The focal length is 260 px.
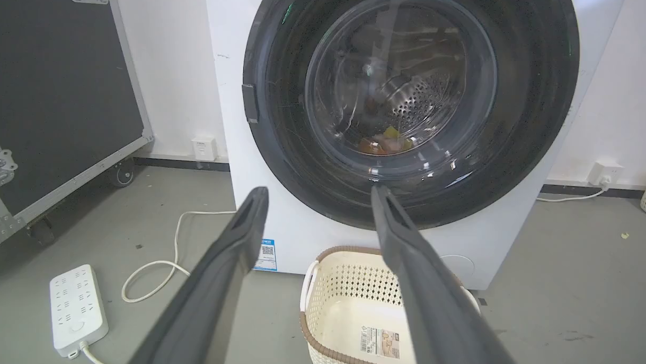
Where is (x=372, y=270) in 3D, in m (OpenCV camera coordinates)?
(0.115, 0.208, 0.605)

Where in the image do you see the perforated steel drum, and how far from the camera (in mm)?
(414,101), 462 mm

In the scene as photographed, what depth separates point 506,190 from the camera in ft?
1.443

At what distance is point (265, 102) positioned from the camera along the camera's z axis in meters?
0.425

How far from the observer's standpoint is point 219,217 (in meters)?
0.920

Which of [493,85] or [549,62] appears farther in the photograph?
[493,85]

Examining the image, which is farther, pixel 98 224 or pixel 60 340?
pixel 98 224

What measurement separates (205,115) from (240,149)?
71.2 centimetres

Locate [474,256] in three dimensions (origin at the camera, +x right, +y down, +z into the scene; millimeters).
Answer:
(346, 169, 584)

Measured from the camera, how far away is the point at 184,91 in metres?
1.043

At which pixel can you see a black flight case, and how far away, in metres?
(53, 83), 0.703 metres

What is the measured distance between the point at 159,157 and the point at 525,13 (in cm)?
138.1

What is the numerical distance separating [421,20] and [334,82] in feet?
0.536

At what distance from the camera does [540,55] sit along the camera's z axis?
34.7cm

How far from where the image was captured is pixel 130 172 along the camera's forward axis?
1.106 meters

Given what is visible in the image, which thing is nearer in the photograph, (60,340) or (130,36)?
(60,340)

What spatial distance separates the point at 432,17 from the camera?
377 millimetres

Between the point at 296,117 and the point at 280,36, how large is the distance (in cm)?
13.0

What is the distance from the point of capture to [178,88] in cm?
104.1
